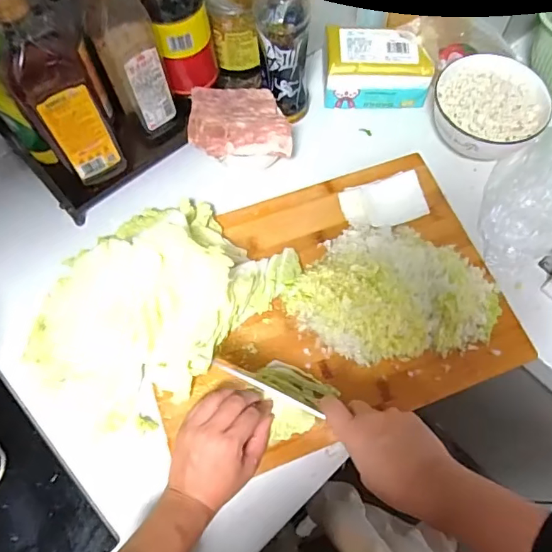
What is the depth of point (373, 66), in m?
0.65
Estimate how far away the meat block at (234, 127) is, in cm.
61.7
